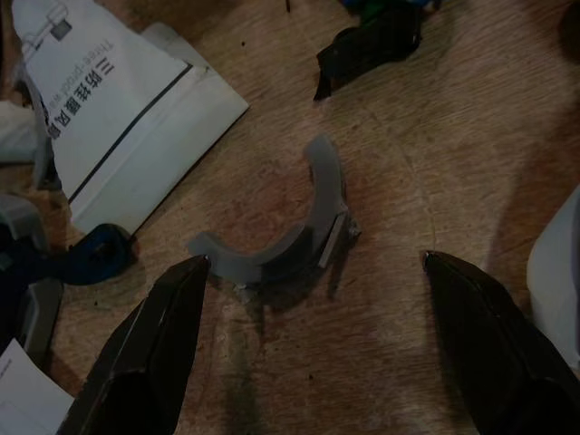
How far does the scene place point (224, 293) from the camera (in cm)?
12.9

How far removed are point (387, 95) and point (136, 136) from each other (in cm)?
9.3

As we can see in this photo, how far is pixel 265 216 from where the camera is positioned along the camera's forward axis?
132mm

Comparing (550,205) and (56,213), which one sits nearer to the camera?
(550,205)

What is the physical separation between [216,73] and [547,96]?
115mm

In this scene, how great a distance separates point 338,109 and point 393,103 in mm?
19

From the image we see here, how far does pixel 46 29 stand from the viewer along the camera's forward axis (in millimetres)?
164

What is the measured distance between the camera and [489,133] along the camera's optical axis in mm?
114

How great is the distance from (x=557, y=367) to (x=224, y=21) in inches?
6.57

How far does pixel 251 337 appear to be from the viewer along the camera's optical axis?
122mm

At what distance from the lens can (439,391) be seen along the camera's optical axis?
100mm

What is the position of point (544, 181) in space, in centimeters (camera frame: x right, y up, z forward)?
(7.4, 0.8, 10.6)

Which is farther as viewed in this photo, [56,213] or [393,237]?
[56,213]

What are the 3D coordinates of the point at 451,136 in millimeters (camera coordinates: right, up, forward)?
(52, 23, 117)

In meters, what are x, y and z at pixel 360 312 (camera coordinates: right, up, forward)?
(0.022, -0.031, 0.112)

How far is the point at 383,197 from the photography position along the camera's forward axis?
0.12 meters

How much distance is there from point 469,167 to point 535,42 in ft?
0.14

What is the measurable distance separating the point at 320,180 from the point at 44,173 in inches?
5.21

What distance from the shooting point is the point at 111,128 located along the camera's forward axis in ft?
0.47

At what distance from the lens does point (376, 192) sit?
4.74 inches
